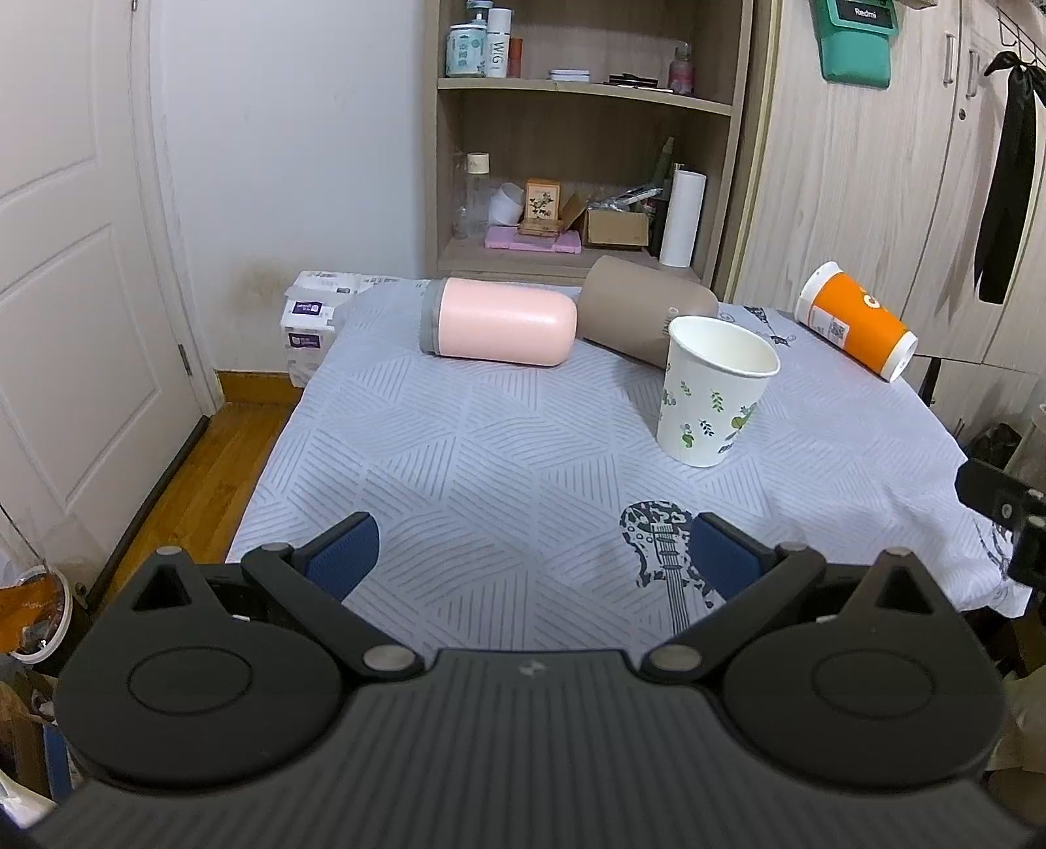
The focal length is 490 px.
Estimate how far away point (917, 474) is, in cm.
30.5
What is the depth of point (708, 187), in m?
0.742
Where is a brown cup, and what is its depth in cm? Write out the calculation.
Position in the image: (638, 307)
Endpoints: (628, 358), (661, 267)
Span in the image = √((661 − 628)² + (358 − 267)²) = 97 px
Actual span ≈ 7.9 cm
Depth = focal length × actual span ÷ span in the image = 490 × 7.9 ÷ 97 = 39.9 cm
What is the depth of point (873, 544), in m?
0.249
